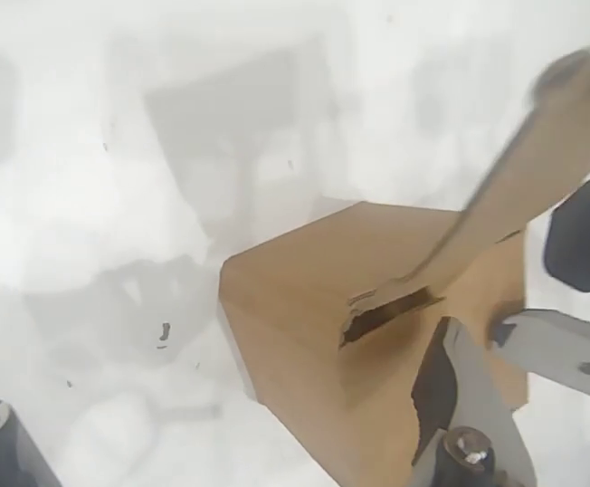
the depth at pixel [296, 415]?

16.5cm

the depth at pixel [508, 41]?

25.3cm

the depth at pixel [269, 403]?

18.8cm

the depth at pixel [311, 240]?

18.3cm

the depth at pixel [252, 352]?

18.0cm

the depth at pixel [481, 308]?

15.2cm

